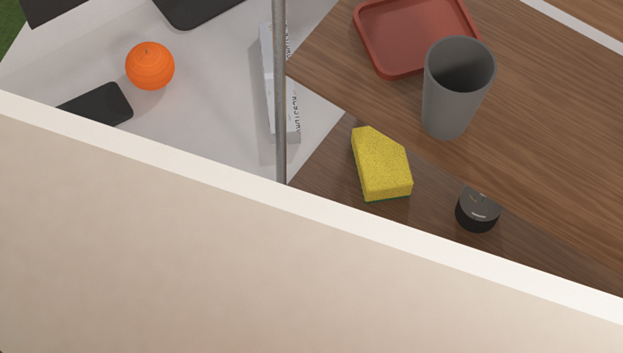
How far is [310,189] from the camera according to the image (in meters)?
1.253

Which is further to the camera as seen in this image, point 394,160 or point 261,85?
point 261,85

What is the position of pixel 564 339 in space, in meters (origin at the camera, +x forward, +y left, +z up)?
(0.698, -0.197, -0.127)

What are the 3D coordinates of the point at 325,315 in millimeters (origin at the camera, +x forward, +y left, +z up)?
(850, -14, -132)

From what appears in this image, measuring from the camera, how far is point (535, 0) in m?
1.421

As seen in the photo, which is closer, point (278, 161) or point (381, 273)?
point (381, 273)

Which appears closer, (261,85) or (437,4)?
(437,4)

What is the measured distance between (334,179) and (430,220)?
146 mm

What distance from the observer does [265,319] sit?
3.055ft

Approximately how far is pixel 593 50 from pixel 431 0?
0.623 feet

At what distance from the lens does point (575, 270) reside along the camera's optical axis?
1206 mm

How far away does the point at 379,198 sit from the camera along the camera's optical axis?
1.237 metres

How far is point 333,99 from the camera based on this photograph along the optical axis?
963mm

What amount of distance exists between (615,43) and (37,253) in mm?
913

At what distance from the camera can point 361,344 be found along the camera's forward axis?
890 mm

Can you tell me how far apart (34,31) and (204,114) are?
304 mm

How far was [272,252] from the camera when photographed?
2.487ft
